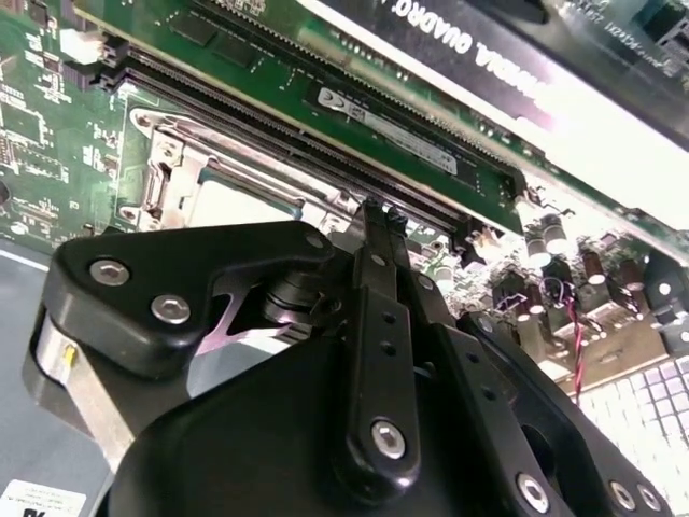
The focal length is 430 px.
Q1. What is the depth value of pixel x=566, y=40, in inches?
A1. 2.6 inches

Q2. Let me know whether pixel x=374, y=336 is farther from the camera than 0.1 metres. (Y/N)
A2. N

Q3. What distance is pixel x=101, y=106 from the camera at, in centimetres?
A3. 15.4 centimetres

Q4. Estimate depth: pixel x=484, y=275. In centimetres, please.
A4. 19.3 centimetres

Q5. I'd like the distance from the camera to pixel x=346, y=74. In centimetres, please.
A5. 13.2 centimetres

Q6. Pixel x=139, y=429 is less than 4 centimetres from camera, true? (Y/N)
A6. N

